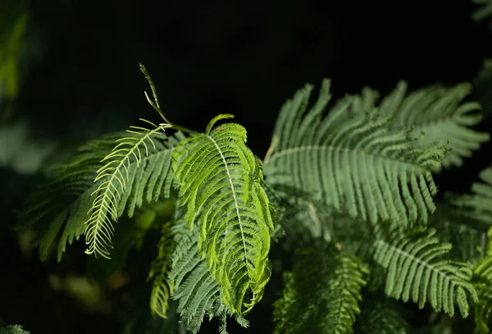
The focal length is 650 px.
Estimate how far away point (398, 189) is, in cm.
37.0
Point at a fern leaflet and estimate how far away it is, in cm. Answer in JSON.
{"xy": [227, 210], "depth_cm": 31.1}
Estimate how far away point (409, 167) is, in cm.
36.7
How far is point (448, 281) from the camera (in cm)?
36.2
